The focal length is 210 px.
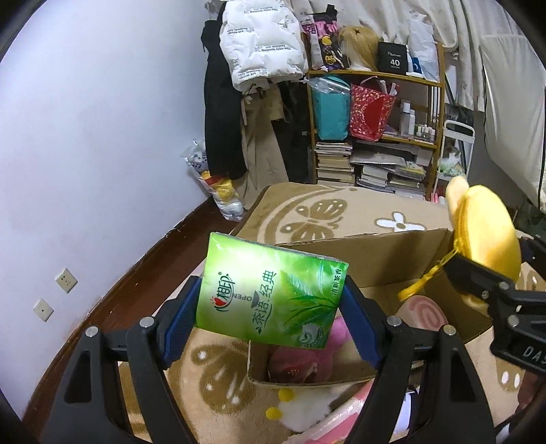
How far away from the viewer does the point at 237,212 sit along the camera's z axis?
46.74 inches

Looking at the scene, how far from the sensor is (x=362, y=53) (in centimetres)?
67.6

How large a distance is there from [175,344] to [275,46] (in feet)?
2.816

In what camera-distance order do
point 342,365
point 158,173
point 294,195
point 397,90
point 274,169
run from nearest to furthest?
point 342,365
point 294,195
point 397,90
point 158,173
point 274,169

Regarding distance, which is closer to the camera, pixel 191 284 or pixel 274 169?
pixel 191 284

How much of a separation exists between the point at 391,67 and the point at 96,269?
1638mm

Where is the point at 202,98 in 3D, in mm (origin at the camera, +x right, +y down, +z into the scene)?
(-383, -706, 1001)

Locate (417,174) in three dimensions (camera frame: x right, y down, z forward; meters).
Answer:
(0.790, -0.262, 0.907)

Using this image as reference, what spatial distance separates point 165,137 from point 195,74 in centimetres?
41.3

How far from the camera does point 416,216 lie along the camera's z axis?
39.3 cm

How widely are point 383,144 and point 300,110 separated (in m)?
0.490

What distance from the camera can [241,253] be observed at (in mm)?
100

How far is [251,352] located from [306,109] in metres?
1.136

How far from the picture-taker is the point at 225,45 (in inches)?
21.79

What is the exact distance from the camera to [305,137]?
1090 millimetres

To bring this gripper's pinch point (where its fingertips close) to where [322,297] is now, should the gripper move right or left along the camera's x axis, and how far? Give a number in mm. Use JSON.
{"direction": "right", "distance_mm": 27}

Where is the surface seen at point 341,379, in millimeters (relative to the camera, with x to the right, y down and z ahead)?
(83, 182, 186)

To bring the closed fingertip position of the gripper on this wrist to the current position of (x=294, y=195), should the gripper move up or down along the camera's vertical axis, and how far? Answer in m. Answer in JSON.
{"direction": "up", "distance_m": 0.108}

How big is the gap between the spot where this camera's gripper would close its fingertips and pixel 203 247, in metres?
1.050

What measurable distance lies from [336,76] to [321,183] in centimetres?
59.5

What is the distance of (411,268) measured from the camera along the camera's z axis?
0.248m

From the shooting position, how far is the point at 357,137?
3.161 ft

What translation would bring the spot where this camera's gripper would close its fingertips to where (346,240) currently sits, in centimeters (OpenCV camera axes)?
(8.3, -1.6, 8.8)

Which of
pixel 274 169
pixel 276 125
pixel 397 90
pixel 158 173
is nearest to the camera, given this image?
pixel 397 90

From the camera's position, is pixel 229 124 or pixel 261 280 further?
pixel 229 124

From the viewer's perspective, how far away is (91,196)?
63.9 cm

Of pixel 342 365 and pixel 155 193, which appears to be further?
pixel 155 193
